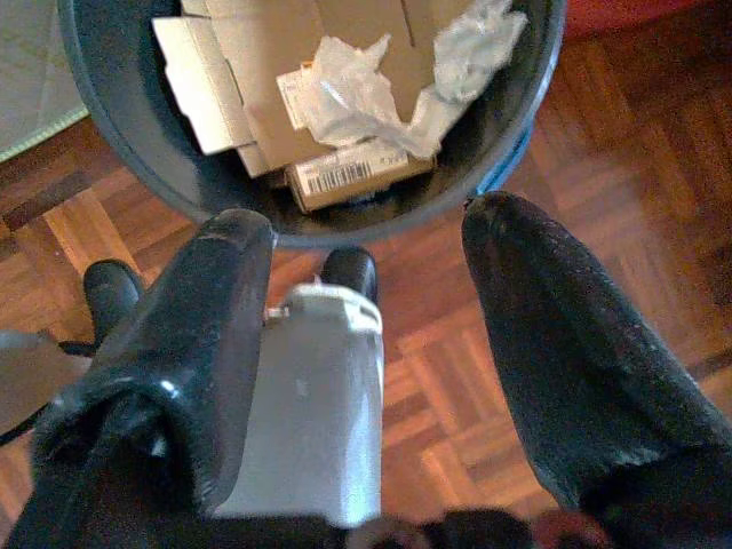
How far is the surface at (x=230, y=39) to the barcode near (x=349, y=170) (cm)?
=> 12.2
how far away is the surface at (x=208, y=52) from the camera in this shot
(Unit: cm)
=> 31.4
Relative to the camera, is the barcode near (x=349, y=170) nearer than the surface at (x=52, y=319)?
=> Yes.
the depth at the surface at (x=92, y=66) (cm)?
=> 24.9
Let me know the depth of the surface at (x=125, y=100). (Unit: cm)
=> 26.8
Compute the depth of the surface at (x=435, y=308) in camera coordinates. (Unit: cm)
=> 57.5
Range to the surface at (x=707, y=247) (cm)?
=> 55.7
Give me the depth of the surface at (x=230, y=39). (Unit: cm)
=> 32.1
